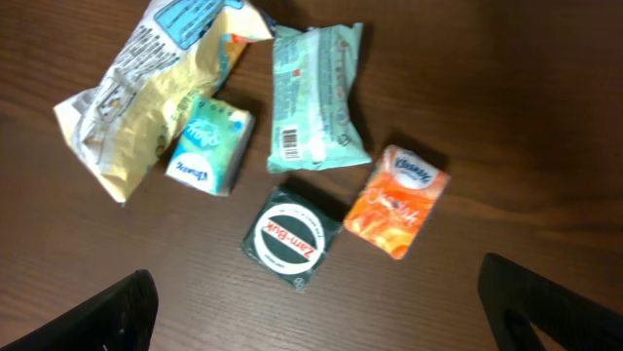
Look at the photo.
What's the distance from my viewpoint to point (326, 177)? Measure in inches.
Maybe 10.6in.
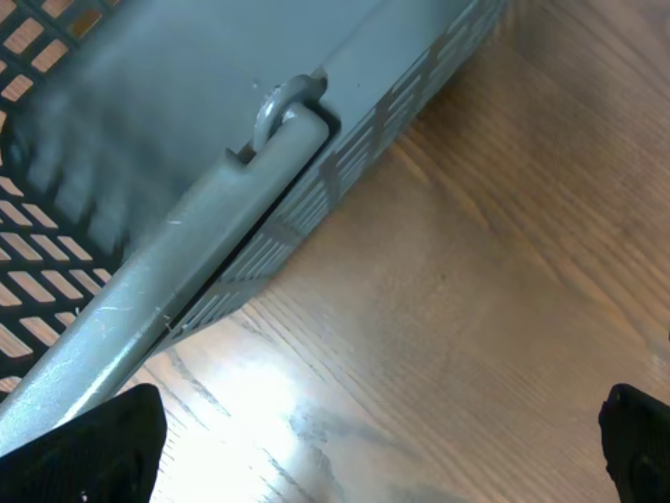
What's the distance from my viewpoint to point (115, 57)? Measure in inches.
Maybe 15.5in.
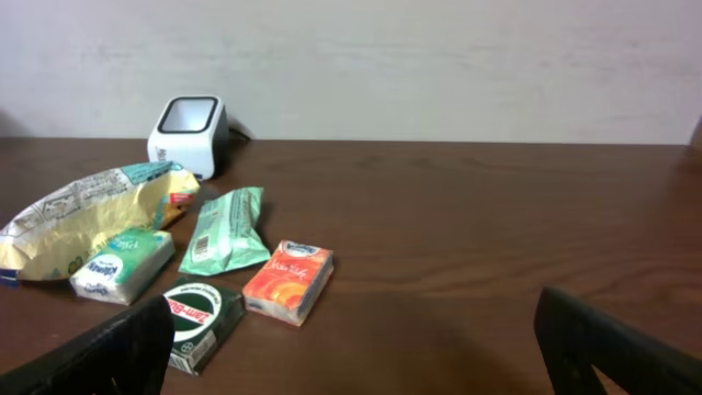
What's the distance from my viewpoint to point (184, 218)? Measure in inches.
Maybe 16.4in.
